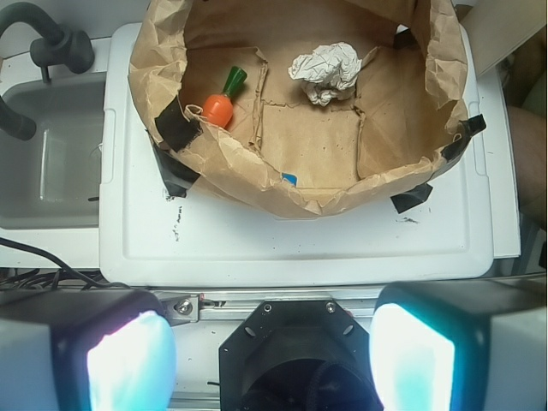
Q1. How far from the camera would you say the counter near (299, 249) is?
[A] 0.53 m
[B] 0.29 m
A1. [B] 0.29 m

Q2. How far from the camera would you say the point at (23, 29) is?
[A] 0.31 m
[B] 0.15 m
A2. [A] 0.31 m

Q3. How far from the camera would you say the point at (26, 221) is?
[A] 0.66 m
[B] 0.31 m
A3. [B] 0.31 m

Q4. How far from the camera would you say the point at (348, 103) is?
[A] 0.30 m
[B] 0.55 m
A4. [A] 0.30 m

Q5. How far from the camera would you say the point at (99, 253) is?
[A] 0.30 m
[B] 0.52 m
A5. [A] 0.30 m

